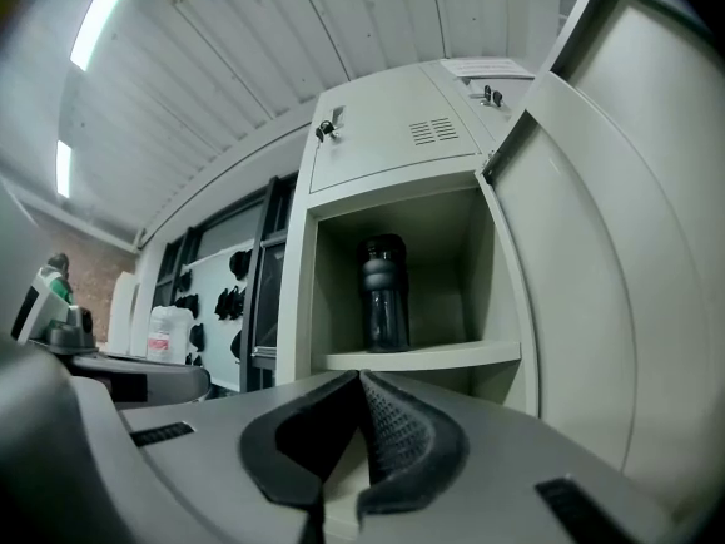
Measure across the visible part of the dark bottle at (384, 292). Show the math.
True span: about 7.5 cm
Opposite edges: (361, 295), (407, 291)
Span in pixels = sqrt((407 - 361)^2 + (295 - 291)^2) = 46 px
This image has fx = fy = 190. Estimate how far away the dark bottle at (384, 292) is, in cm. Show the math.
Depth = focal length * true span / span in pixels = 190 * 7.5 / 46 = 31.0 cm
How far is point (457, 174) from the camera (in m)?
0.22
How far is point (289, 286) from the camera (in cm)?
24.4
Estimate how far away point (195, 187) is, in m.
1.80
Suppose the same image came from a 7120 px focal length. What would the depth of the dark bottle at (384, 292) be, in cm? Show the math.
Depth = focal length * true span / span in pixels = 7120 * 7.5 / 46 = 1160.9 cm
